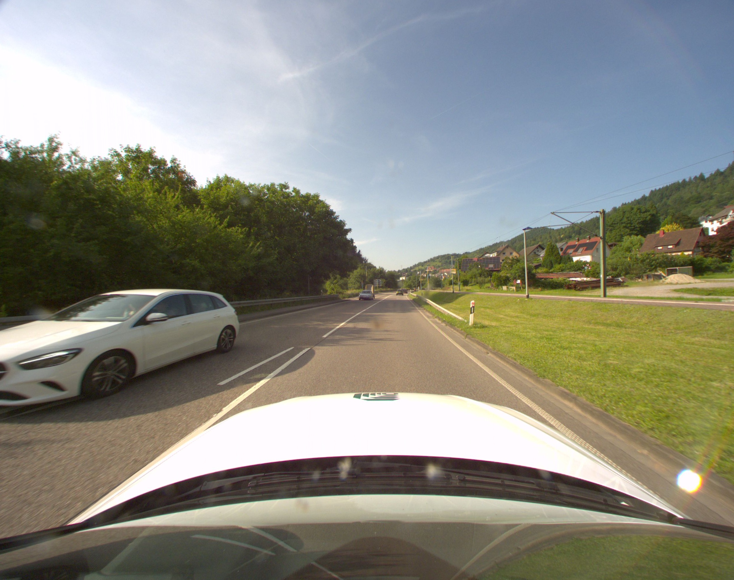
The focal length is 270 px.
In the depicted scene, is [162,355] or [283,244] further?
[283,244]

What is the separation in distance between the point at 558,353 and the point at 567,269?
67689 millimetres

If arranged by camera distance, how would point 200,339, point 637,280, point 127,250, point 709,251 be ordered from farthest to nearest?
point 709,251 > point 637,280 > point 127,250 > point 200,339

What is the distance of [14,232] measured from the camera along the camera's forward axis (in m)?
7.55

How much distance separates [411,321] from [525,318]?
5.75 m

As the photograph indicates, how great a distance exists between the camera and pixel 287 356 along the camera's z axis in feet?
20.7

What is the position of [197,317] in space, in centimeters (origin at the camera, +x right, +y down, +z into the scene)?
(-356, 57, 559)

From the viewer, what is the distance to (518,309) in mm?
16482

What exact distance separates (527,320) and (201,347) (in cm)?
1289

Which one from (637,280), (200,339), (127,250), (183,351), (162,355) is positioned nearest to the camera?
(162,355)

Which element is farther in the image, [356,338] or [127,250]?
[127,250]

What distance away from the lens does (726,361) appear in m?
5.09

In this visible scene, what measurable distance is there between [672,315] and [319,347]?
11655 millimetres

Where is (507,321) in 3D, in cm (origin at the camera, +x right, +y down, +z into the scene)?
(604, 148, 1223)

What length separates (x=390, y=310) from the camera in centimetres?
2061

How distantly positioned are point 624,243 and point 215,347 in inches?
4140

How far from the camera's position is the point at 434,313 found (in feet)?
52.6

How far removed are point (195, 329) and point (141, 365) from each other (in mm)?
1179

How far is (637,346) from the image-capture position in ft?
21.3

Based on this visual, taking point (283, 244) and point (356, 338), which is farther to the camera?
point (283, 244)

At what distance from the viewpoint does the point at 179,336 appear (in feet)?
17.2

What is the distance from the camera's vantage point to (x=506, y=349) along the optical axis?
250 inches

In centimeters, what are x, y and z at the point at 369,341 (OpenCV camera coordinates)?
(-8, 157, 819)
